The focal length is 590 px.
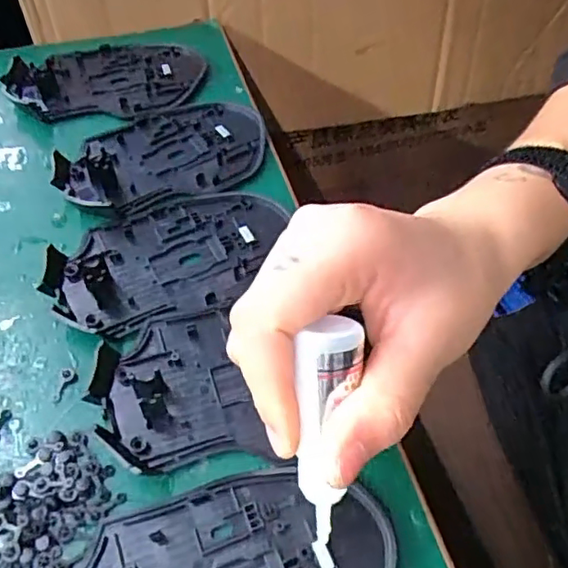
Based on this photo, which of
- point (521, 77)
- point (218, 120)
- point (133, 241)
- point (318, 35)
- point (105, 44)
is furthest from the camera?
point (521, 77)

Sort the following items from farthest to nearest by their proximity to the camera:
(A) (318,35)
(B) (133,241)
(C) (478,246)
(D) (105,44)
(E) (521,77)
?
1. (E) (521,77)
2. (A) (318,35)
3. (D) (105,44)
4. (B) (133,241)
5. (C) (478,246)

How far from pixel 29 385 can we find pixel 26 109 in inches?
7.23

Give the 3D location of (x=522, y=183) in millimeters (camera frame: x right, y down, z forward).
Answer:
(107, -45, 263)

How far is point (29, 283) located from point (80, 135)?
0.103 m

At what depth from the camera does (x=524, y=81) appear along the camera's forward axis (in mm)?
518

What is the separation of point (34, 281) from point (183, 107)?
0.140m

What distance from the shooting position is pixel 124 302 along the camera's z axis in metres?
0.264

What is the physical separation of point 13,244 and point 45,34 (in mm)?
201

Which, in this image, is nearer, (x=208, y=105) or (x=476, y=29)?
(x=208, y=105)

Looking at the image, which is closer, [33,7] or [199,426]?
[199,426]

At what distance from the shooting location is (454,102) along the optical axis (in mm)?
511

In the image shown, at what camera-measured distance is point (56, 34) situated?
40.8cm

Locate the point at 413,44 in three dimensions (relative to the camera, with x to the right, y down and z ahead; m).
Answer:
(0.102, -0.189, 0.466)

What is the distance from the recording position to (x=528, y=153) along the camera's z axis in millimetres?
289

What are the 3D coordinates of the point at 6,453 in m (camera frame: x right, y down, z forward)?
(-0.105, 0.064, 0.222)

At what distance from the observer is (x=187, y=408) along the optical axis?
23.3cm

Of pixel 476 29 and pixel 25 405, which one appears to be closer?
pixel 25 405

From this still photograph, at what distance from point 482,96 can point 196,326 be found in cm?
38.3

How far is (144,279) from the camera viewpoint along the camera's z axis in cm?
27.2

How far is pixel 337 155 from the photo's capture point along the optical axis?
0.558m

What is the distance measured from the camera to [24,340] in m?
0.252

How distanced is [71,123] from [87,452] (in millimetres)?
202
